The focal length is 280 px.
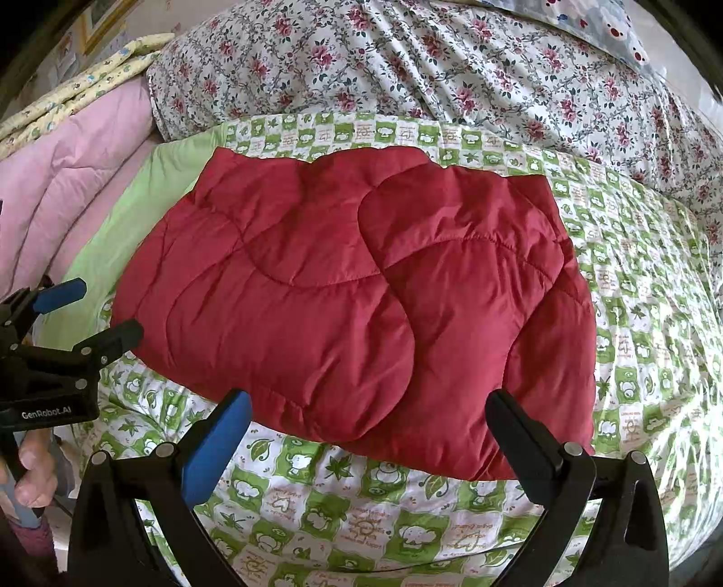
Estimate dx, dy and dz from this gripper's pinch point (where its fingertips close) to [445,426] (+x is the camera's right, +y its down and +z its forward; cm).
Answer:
(4.4, 3.1, 1.5)

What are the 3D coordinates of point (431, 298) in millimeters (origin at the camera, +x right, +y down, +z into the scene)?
(42, -7, 178)

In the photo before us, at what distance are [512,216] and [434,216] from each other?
0.075m

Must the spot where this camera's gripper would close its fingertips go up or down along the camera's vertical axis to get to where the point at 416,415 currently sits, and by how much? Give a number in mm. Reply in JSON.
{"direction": "down", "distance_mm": 25}

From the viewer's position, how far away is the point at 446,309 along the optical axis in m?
0.172

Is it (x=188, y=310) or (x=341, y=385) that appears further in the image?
(x=188, y=310)

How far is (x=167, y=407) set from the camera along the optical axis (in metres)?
0.238

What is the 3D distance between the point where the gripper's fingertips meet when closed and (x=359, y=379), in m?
0.032

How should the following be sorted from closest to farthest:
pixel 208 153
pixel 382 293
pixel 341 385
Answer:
pixel 341 385 < pixel 382 293 < pixel 208 153

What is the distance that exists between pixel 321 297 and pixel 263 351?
0.053 meters

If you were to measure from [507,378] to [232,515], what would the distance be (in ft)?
0.882

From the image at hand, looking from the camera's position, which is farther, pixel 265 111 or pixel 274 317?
pixel 265 111

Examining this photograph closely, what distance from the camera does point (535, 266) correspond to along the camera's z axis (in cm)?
19.2

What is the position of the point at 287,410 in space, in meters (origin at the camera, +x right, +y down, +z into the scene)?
(-0.052, 0.067, 0.168)

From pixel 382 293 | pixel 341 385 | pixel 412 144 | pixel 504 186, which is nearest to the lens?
pixel 341 385

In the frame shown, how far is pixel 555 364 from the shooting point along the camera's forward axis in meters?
0.151

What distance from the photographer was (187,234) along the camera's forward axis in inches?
9.51

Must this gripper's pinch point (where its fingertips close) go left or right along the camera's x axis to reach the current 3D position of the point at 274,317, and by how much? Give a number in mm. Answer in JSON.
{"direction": "left", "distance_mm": 63}

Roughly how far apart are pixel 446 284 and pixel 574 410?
0.407ft

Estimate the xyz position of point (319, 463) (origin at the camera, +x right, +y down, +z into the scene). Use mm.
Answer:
(-42, 137, 216)

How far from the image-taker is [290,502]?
19.4 centimetres

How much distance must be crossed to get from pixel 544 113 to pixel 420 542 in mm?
645

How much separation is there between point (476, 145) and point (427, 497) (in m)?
0.517

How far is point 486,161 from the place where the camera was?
1.276 ft

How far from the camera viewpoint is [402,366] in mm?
161

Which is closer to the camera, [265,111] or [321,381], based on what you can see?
[321,381]

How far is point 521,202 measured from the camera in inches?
8.81
